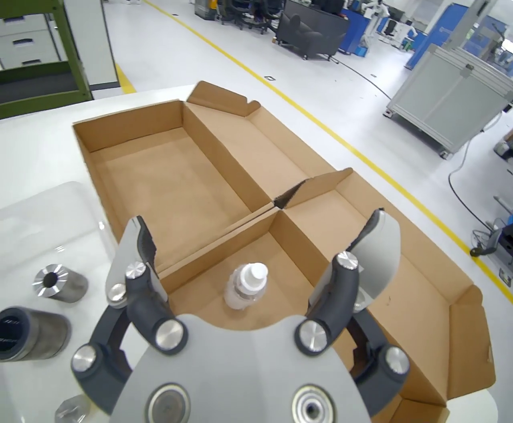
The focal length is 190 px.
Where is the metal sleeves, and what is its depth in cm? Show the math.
Position in the image: (60, 282)
Opposite edges: (56, 300), (64, 266)
Size in pixels = sqrt((64 - 56)^2 + (300 - 266)^2) = 35 px
Actual size: about 4.0 cm
Depth = focal length * actual size / size in pixels = 190 * 4.0 / 35 = 21.7 cm
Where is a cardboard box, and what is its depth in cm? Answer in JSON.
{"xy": [401, 303], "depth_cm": 26.3}
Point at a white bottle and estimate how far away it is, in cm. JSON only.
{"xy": [245, 287], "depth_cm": 18.1}
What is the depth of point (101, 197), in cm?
26.8
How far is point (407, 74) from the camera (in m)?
3.445
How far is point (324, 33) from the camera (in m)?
2.542
